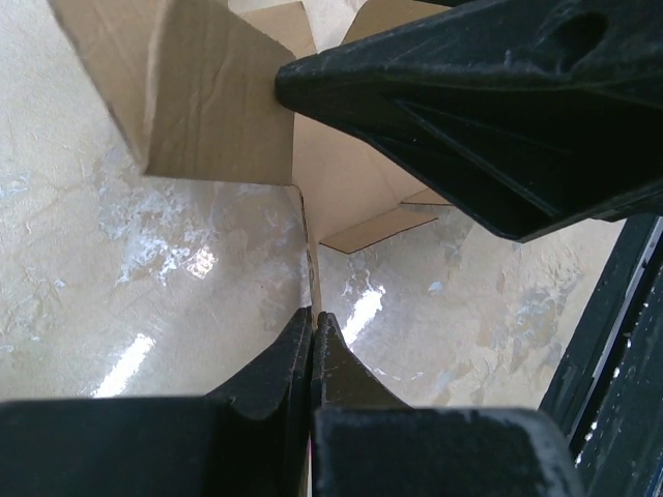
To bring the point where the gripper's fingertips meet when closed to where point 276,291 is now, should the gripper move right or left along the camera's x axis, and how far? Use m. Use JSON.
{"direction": "left", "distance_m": 0.029}

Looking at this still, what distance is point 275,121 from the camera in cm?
11.2

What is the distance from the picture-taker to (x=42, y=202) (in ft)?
0.71

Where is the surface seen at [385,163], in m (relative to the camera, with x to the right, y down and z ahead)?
(0.031, -0.057, 0.259)

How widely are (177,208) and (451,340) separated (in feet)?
0.62

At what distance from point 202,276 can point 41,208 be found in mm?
92

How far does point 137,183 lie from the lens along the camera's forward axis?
22.9 centimetres

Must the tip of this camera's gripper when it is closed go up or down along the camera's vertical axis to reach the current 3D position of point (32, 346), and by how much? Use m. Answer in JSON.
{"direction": "down", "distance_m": 0.025}

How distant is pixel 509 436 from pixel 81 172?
25.4 centimetres

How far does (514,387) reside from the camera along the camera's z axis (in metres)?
0.27

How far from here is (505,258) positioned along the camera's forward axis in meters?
0.28

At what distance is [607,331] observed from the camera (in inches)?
11.50

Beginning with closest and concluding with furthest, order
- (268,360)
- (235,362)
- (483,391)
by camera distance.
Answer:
(268,360) → (235,362) → (483,391)

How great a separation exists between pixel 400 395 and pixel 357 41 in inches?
8.43

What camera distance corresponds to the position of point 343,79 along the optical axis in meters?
0.09

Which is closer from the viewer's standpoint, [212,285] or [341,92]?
[341,92]

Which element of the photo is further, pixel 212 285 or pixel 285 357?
pixel 212 285

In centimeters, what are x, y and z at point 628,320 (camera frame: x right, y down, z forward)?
(21.6, 5.1, 29.7)

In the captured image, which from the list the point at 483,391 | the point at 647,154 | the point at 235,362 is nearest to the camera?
the point at 647,154

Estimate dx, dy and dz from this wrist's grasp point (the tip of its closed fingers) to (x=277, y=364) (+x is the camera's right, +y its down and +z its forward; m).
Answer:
(-0.006, 0.002, -0.056)

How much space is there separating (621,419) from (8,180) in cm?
41.4

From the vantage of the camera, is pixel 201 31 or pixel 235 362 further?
pixel 235 362

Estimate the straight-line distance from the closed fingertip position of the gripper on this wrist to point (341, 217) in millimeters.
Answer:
114

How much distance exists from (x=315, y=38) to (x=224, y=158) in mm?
204

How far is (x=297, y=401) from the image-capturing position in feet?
0.25

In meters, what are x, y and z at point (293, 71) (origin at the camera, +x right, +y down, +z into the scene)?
(-0.011, -0.046, 0.103)

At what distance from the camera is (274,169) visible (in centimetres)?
11.8
